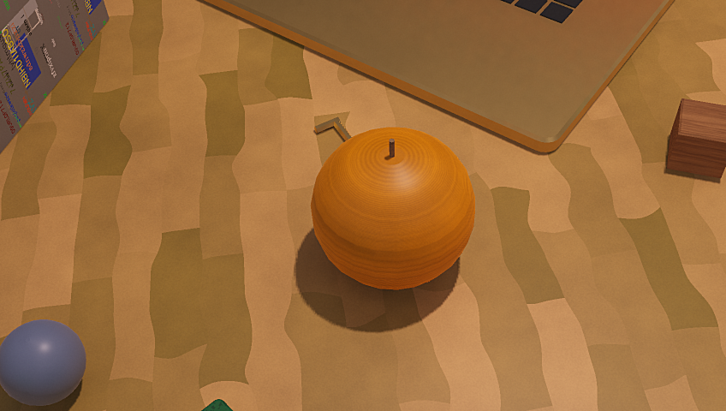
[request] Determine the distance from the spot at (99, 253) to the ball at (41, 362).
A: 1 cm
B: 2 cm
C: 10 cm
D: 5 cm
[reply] C
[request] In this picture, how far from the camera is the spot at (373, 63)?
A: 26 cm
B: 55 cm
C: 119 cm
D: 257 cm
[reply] B
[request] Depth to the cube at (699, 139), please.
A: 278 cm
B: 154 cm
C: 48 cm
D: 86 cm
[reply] C
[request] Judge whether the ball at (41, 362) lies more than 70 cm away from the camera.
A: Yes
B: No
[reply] B
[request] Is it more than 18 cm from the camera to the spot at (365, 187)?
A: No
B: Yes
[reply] B
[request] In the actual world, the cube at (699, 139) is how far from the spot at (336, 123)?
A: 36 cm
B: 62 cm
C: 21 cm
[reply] C
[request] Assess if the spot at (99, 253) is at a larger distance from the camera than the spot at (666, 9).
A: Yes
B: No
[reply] B
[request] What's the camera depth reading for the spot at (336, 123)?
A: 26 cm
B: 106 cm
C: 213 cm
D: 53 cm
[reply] D
